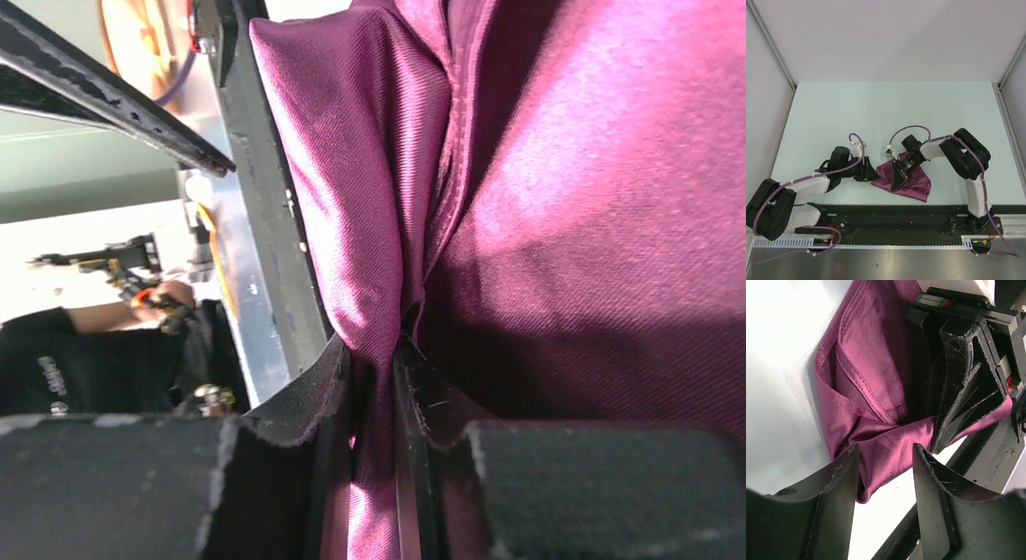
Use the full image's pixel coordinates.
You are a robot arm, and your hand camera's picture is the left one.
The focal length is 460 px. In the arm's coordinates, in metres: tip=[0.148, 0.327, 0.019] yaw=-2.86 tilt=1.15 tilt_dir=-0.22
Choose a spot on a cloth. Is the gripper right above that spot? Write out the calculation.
Cloth: pixel (560, 176)
Where the gripper would land: (405, 320)
Error right in the image ~ 0.056 m
Error up in the image ~ 0.060 m
Image right, in the arm's axes = (cos(yaw), sin(yaw)) = (cos(-2.86), sin(-2.86)) = (-0.961, -0.278)
Image up, in the arm's axes = (-sin(yaw), cos(yaw)) = (0.278, -0.961)
Move = error right * image right + error up * image up = 0.056 * (-0.961, -0.278) + 0.060 * (0.278, -0.961) = (-0.037, -0.073) m
Target = tip + move = (0.148, 0.327) + (-0.037, -0.073) = (0.111, 0.254) m
Length of the move = sqrt((-0.037)**2 + (-0.073)**2) = 0.082 m
Lined up (within 0.02 m)? 0.082 >= 0.02, so no
